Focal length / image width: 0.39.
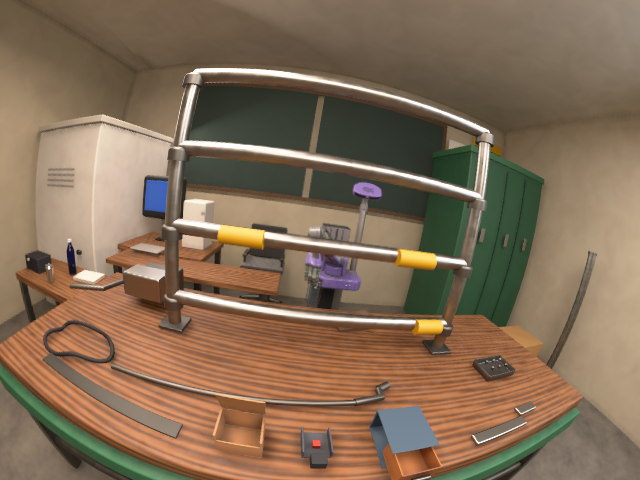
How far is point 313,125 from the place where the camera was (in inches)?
116.30

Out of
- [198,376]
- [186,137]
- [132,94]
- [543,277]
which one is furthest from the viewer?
[132,94]

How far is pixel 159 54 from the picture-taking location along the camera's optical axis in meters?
2.153

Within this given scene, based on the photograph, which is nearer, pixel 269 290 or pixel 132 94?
pixel 269 290

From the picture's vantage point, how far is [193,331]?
93.1cm

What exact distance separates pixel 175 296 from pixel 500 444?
4.360ft

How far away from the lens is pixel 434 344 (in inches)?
41.33

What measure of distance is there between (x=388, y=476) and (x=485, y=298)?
285.2 centimetres

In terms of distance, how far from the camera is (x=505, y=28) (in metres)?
1.051

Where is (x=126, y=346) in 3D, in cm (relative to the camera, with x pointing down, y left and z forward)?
(41.1, 74.6, 69.3)

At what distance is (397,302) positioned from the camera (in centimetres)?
348.9

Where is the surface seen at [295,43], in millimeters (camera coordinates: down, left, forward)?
(-2166, 270, 2136)

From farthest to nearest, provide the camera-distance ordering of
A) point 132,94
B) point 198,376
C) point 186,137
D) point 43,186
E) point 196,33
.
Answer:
1. point 132,94
2. point 196,33
3. point 43,186
4. point 186,137
5. point 198,376

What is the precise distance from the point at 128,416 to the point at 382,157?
3301 mm

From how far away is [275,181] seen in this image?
116.88 inches

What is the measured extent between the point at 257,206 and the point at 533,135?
415.8cm

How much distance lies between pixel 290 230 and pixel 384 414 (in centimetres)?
271.5

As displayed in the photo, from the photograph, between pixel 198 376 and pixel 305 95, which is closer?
pixel 198 376

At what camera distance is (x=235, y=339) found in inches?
37.55

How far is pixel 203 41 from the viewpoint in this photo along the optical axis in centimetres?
202.0

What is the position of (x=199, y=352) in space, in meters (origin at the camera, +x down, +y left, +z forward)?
(0.432, 0.463, 0.811)

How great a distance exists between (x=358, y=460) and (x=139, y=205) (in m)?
2.797

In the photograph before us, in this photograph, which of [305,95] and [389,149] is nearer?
[305,95]
